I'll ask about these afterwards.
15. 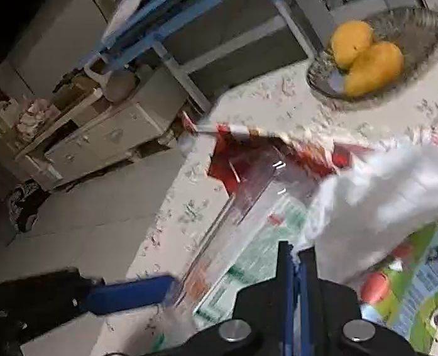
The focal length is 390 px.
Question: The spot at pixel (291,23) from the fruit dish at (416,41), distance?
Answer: ~3.4 ft

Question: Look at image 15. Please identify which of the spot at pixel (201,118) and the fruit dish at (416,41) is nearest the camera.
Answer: The fruit dish at (416,41)

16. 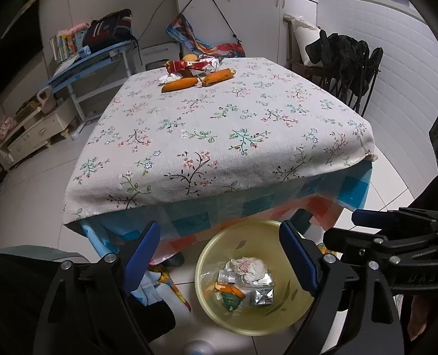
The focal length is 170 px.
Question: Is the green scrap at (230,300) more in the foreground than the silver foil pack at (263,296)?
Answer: No

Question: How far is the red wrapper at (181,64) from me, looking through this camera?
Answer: ~1.1 ft

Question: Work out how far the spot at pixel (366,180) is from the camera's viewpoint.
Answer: ~0.8 ft

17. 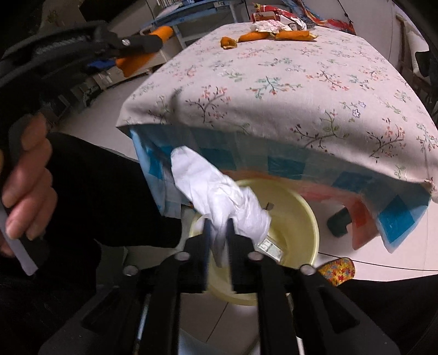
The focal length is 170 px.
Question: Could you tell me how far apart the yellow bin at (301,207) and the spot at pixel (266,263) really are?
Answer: ~0.7 ft

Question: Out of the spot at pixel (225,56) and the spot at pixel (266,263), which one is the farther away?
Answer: The spot at pixel (225,56)

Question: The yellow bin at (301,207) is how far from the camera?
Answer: ~0.8 ft

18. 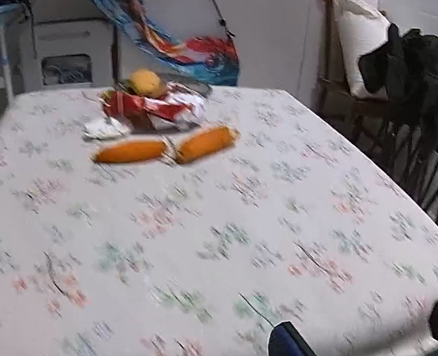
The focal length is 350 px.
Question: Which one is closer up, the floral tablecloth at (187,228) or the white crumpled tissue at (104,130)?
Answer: The floral tablecloth

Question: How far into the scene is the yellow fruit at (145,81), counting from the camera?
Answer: ~1.7 ft

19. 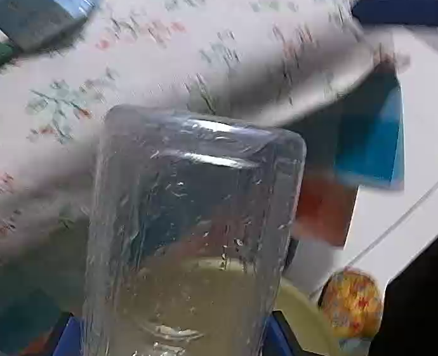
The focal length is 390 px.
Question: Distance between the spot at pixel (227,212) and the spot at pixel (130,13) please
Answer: ~0.6 ft

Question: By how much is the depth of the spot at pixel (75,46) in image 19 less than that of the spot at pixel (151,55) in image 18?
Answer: 3.4 ft

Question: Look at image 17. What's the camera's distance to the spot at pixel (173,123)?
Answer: ~0.7 ft

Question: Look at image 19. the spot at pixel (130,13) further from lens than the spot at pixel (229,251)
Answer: Yes

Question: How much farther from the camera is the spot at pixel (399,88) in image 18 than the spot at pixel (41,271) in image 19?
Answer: 2.8 ft

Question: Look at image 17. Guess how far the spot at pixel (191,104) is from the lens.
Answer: ~0.6 ft

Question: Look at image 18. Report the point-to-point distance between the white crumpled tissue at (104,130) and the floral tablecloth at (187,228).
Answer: ~0.6 ft

